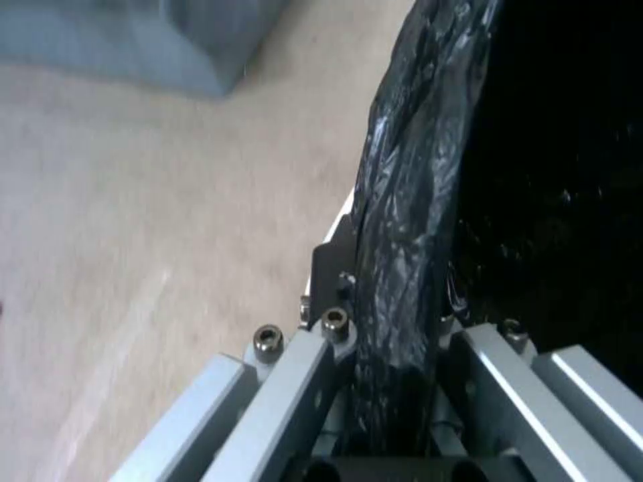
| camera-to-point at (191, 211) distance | 0.59 m. |
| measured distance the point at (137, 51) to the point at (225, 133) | 0.25 m. |
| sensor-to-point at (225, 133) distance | 0.67 m. |
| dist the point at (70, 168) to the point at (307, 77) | 0.52 m. |
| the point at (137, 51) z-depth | 0.71 m. |
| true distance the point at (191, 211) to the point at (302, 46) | 0.40 m. |
